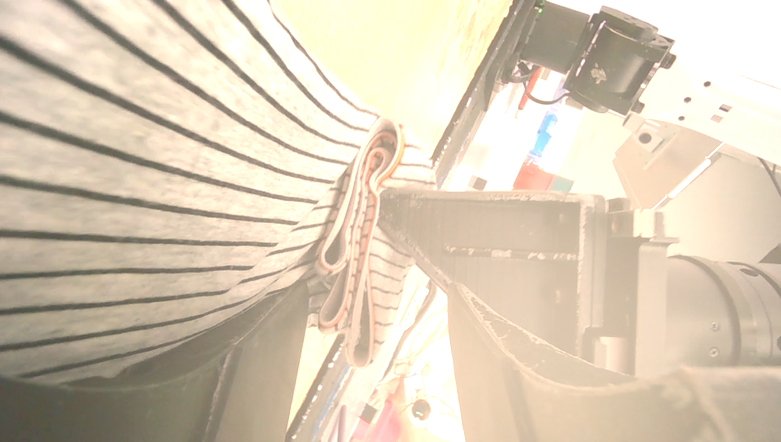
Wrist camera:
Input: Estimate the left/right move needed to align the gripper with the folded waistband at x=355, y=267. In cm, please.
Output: 0.7 cm to the left
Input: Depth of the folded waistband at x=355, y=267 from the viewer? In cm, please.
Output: around 14.2 cm
